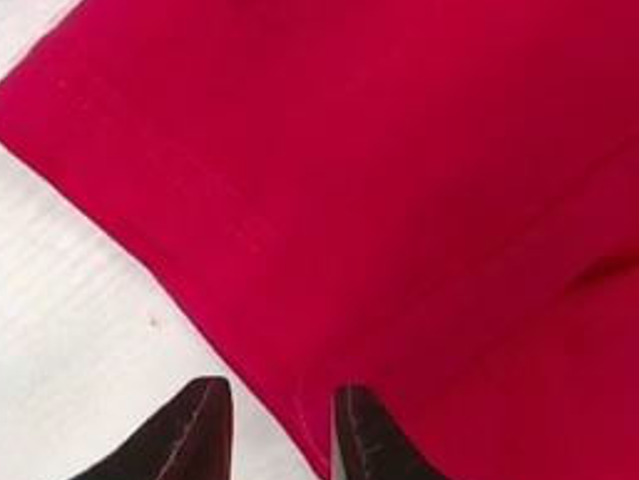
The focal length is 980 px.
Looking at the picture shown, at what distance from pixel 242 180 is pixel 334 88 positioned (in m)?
0.031

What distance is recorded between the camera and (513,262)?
0.736ft

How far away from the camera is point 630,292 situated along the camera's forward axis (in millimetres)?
222

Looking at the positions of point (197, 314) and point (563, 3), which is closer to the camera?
point (563, 3)

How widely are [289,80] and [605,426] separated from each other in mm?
110

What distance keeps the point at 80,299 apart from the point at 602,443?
0.133 m

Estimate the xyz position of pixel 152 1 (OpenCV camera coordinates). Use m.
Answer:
(-0.038, -0.054, 0.224)

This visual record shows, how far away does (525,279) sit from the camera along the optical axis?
22.4 cm

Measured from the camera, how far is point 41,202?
241 millimetres

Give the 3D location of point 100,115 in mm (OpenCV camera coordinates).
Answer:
(-52, -29, 231)

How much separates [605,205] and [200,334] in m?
0.102

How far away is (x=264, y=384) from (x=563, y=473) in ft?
0.250

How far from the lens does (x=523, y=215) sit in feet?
0.732

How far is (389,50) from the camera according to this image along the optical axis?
22.0cm

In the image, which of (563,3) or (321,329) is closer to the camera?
(563,3)

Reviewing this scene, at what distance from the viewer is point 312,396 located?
0.239 metres

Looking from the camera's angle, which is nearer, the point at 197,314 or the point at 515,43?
the point at 515,43

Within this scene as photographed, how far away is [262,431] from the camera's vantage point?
24.6 centimetres

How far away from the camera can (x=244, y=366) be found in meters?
0.242

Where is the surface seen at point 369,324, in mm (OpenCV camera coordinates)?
(12, 21, 234)

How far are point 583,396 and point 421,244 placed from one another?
53 millimetres
